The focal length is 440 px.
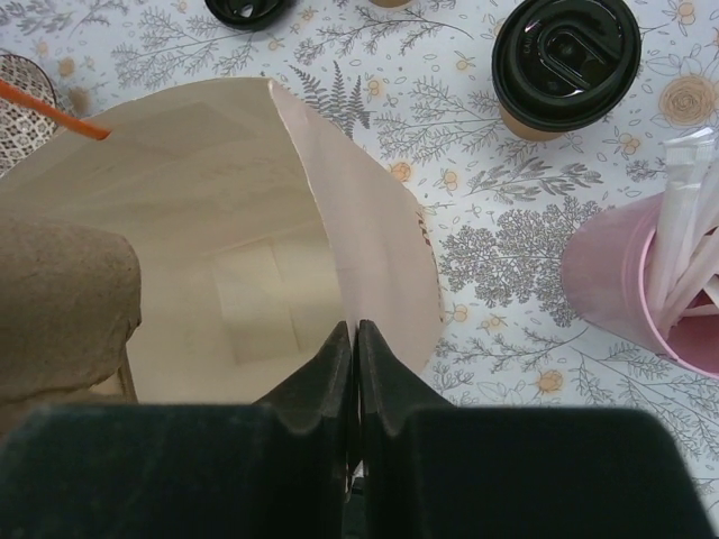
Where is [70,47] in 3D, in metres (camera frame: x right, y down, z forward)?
(-0.306, -0.240, 0.461)

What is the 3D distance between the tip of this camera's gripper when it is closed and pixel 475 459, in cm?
11.8

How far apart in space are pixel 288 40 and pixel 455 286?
0.907 ft

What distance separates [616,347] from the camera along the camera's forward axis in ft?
1.18

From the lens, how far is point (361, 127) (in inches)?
15.72

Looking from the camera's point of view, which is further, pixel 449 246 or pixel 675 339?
pixel 449 246

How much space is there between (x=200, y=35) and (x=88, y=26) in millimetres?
132

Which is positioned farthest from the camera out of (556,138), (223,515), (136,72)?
(136,72)

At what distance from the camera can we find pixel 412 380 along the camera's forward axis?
9.4cm

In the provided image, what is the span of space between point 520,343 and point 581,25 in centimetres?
23.7

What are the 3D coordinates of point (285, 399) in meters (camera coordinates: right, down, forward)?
(-0.014, 0.023, 0.083)

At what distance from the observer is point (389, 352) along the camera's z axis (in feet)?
0.37

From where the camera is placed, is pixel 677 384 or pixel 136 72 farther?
pixel 136 72

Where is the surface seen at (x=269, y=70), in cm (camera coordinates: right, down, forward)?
(-8.6, -19.4, 41.7)

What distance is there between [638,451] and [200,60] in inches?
19.30

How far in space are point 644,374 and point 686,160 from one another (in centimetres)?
25.4

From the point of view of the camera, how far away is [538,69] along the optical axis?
0.27 meters

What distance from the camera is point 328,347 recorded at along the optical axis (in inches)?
4.58

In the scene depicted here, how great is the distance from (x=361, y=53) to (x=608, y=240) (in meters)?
0.27

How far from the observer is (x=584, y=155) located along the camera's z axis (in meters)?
0.36

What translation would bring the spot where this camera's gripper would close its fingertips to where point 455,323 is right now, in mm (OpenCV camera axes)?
(85, 24, 237)

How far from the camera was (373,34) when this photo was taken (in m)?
0.40

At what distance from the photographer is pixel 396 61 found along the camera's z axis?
39.1 centimetres

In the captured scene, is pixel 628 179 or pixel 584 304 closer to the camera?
pixel 584 304

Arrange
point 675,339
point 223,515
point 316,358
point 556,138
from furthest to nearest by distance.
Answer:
point 556,138, point 675,339, point 316,358, point 223,515

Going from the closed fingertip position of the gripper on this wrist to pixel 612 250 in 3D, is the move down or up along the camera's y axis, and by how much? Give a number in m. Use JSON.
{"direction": "up", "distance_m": 0.033}

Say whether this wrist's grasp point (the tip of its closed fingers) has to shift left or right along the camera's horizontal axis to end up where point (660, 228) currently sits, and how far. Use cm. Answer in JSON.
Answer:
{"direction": "right", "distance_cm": 14.4}
